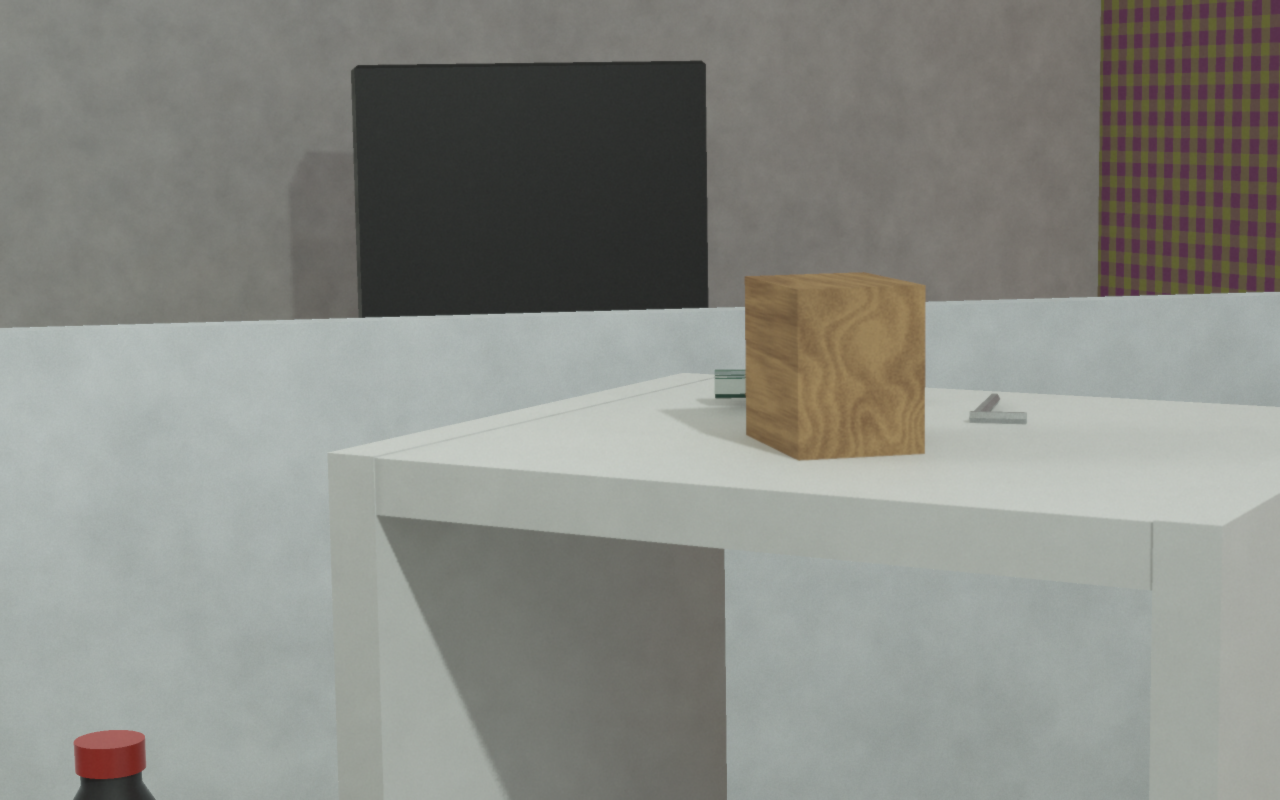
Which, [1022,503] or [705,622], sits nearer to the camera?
[1022,503]

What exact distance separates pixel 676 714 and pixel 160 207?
2.531 metres

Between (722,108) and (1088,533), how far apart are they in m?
3.072

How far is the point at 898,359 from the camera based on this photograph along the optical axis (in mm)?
665

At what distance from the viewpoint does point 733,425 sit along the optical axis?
0.735m

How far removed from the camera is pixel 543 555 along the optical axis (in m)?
0.762

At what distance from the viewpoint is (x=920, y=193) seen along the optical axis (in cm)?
377.0

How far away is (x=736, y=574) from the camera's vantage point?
1.238 meters

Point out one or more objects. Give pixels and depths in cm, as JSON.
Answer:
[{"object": "block", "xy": [835, 365], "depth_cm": 66.1}]

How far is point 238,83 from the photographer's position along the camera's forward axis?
129.04 inches

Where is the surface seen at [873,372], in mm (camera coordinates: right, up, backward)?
(67, 8, -664)

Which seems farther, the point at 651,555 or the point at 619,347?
the point at 619,347

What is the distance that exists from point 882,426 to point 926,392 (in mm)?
146

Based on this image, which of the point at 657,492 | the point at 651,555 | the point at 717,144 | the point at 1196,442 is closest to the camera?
the point at 657,492

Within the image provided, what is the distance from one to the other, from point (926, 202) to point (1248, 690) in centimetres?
323.8

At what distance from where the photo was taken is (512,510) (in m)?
0.656

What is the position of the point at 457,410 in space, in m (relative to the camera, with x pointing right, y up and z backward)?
(-0.096, -0.005, -1.205)

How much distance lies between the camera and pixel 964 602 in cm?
125.9
